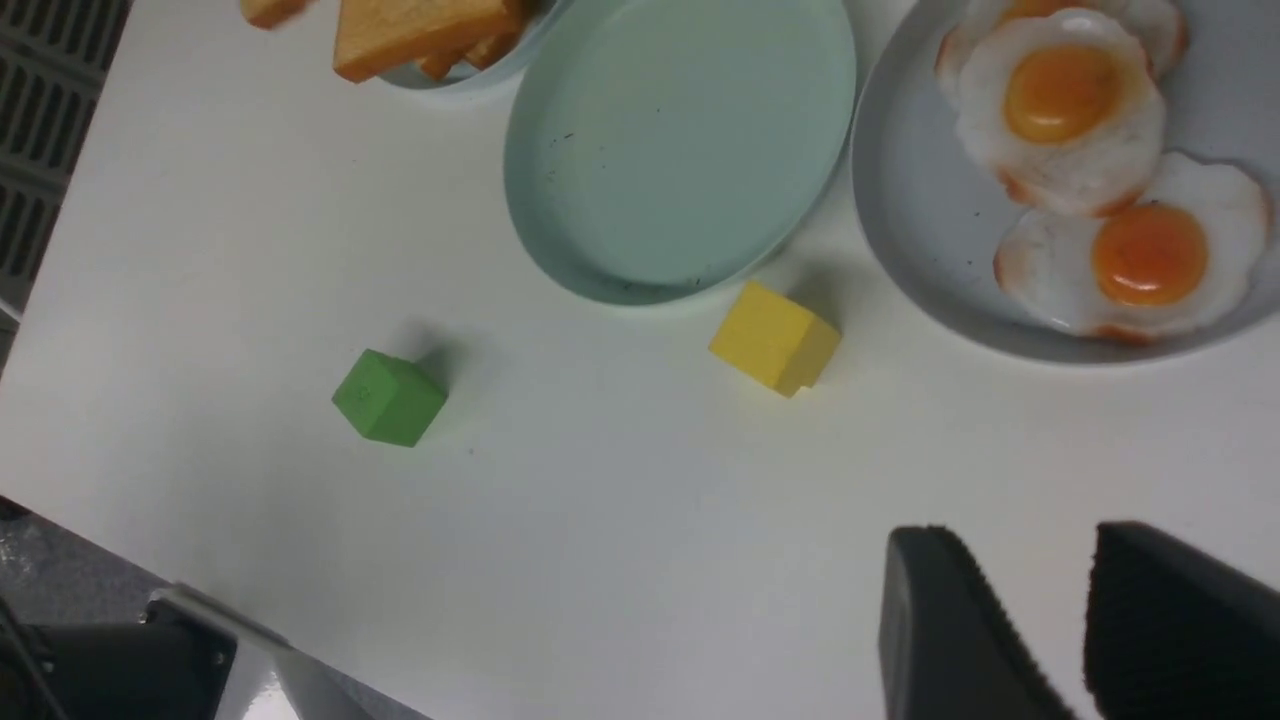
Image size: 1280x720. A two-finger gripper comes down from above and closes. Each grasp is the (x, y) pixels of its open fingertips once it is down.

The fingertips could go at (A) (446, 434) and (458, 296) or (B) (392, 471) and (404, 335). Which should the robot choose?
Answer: B

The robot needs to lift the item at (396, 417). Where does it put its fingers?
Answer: [[380, 453], [428, 350]]

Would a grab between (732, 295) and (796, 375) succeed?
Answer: No

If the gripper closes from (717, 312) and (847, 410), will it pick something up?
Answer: Yes

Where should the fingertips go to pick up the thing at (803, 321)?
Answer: [[739, 430], [832, 265]]

